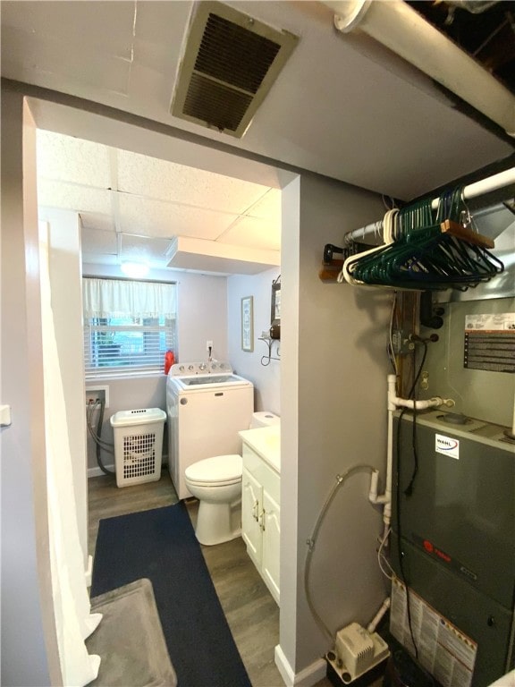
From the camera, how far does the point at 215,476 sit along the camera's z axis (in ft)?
6.49

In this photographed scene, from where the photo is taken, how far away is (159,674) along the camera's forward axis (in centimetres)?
123

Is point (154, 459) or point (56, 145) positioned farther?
point (154, 459)

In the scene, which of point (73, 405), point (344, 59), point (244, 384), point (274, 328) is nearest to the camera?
point (344, 59)

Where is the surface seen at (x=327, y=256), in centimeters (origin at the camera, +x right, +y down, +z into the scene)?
(28, -35, 110)

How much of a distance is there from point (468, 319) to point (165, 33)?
128cm

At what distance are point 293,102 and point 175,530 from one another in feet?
8.62

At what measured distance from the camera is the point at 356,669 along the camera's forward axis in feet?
3.75

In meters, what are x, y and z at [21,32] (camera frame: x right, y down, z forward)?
(-0.48, -0.64, 0.57)

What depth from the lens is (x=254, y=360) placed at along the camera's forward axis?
9.64 feet

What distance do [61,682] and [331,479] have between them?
3.75 feet

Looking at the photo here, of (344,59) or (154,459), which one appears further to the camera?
(154,459)

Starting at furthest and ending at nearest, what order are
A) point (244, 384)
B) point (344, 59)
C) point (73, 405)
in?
1. point (244, 384)
2. point (73, 405)
3. point (344, 59)

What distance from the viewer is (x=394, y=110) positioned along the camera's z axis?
0.73m

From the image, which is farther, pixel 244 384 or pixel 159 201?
pixel 244 384

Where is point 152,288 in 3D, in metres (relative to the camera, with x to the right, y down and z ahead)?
(-1.23, -0.64, 3.24)

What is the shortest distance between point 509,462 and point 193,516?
2.23 m

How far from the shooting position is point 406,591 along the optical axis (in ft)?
3.95

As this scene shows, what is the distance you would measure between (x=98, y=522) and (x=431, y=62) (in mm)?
3077

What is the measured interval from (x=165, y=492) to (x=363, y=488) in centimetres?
210

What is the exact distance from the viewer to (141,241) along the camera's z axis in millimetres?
2152

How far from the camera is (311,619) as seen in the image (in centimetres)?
118

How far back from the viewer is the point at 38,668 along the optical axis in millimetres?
795
